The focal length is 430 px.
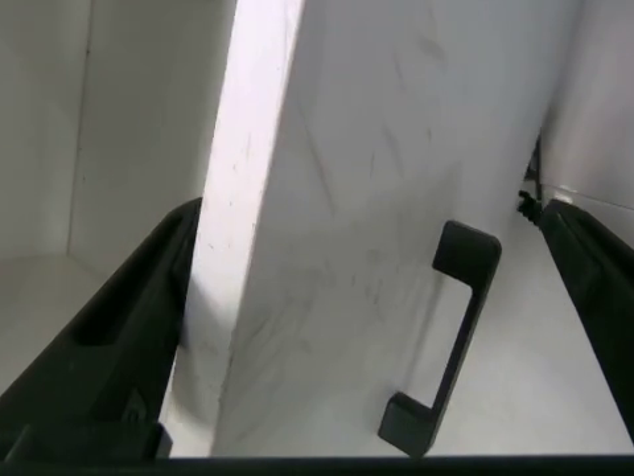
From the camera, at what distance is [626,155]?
0.286 m

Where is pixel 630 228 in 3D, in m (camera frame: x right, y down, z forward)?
(0.227, -0.007, 0.295)

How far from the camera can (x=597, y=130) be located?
0.293 meters

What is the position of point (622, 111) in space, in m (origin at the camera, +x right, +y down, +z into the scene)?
(0.211, -0.087, 0.283)

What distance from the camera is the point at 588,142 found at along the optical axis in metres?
0.298

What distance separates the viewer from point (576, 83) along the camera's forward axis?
298 mm

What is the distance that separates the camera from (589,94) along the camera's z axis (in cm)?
29.3

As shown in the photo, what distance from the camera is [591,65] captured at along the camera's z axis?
291mm

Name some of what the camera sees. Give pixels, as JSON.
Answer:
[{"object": "black drawer handle", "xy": [468, 251]}]

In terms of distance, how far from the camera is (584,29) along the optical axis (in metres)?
0.292

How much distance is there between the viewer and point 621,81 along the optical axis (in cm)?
28.1
